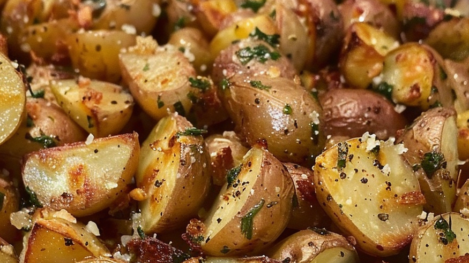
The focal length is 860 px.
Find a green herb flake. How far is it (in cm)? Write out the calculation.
Pixel: (250, 220)
Opposite edges: (244, 236), (262, 199)
Apparent size = sqrt((262 - 244)^2 + (236 - 199)^2) = 41 px
Actual size ≈ 1.3 cm
Distance from the camera = focal length * actual size / apparent size = 860 * 1.3 / 41 = 27.3 cm
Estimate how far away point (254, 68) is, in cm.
31.5
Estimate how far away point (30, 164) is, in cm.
30.1
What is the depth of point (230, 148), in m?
0.309
